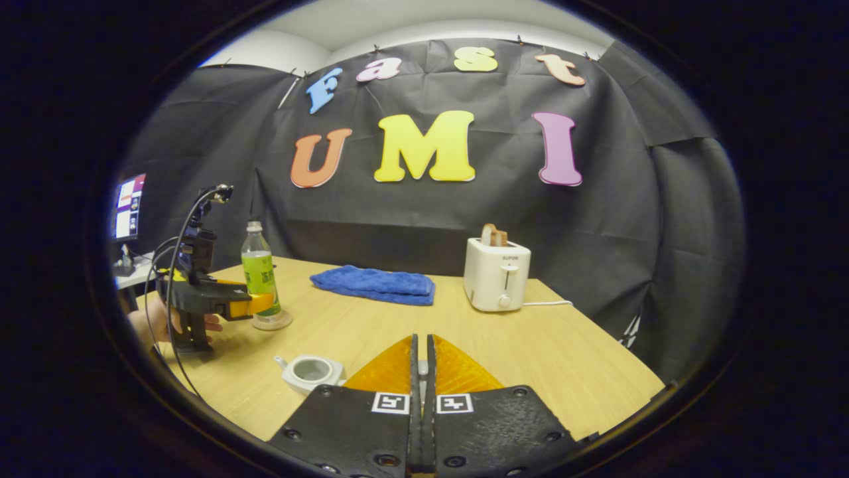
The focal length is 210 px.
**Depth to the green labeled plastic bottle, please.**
0.280 metres

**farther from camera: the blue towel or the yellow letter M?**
the yellow letter M

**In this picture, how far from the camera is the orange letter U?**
0.780 metres

